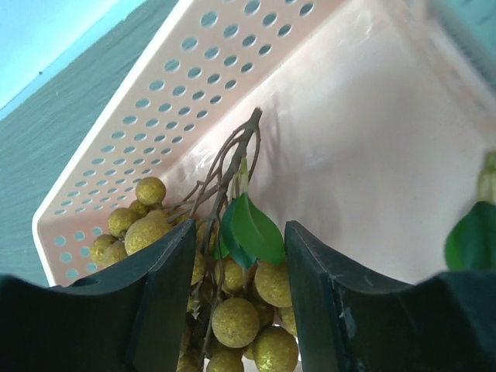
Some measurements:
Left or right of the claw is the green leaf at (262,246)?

right

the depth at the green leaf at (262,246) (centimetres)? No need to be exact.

about 16 centimeters

